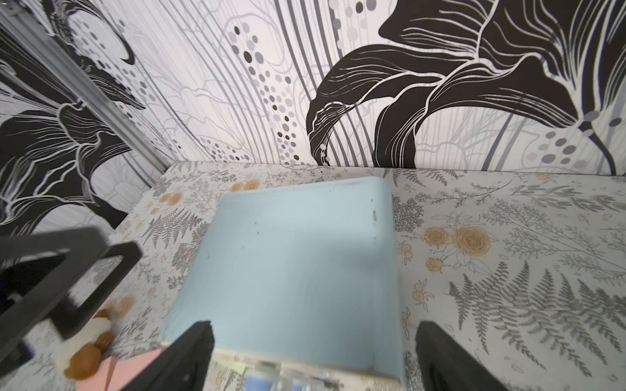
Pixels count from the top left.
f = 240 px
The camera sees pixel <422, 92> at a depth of 32.5 cm.
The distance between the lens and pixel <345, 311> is 13.9 cm.
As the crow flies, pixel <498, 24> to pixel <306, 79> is 24.1 cm.
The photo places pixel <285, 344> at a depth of 13.9 cm.
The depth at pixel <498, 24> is 25.2 cm.
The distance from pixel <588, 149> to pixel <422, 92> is 21.6 cm.
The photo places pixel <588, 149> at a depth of 29.7 cm.
